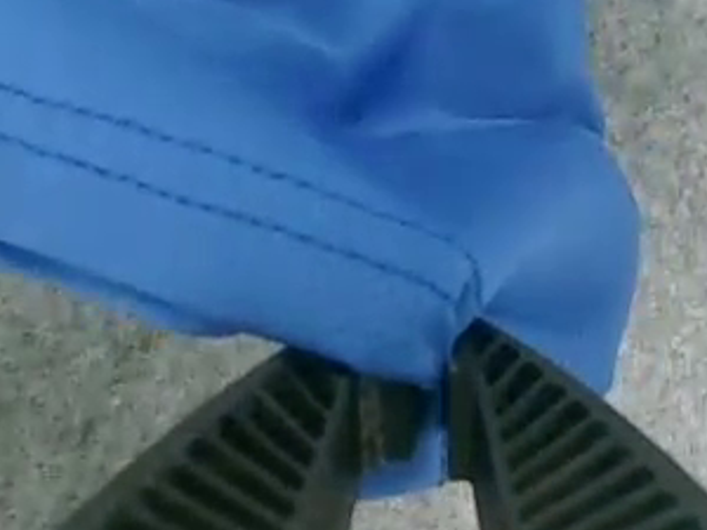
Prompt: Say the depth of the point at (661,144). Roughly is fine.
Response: I'd estimate 0.29 meters.

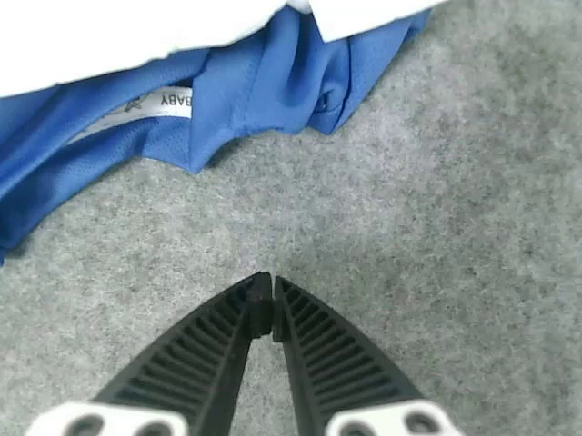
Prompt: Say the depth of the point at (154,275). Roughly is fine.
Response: I'd estimate 0.14 meters.

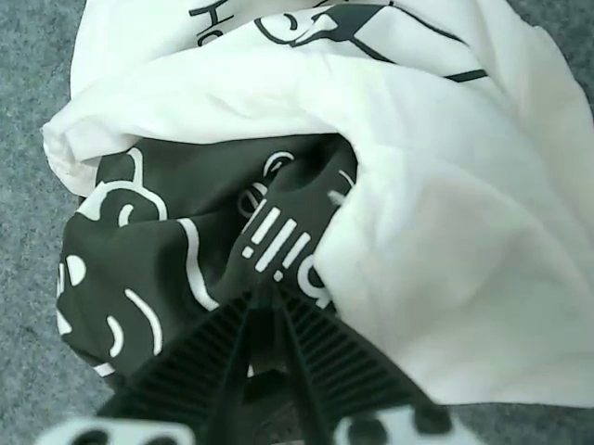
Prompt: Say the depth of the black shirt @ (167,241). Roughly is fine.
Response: I'd estimate 0.12 meters.

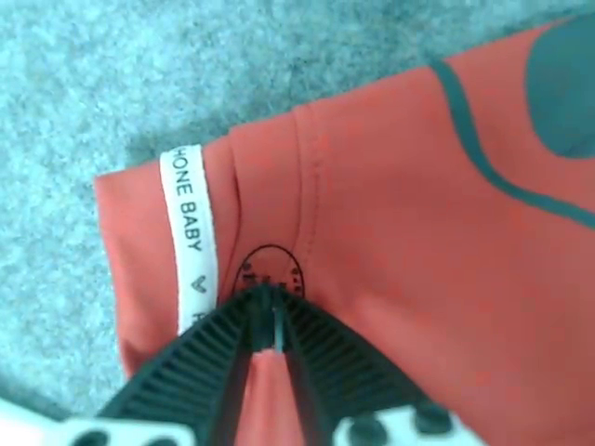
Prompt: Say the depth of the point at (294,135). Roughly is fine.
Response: I'd estimate 0.11 meters.

